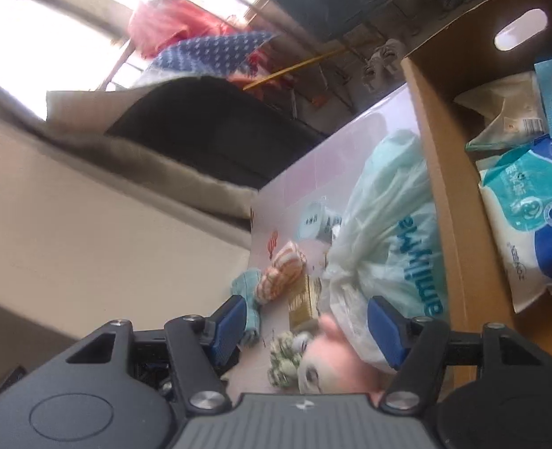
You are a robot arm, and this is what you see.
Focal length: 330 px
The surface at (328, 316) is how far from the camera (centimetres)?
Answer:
The camera is 34 centimetres from the surface at (328, 316).
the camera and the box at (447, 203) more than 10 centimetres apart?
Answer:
Yes
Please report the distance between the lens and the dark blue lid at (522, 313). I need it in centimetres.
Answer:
This photo doesn't show any dark blue lid.
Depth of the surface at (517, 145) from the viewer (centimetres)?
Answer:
It's roughly 25 centimetres from the lens.
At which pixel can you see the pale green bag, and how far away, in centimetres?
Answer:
(382, 238), 30 centimetres
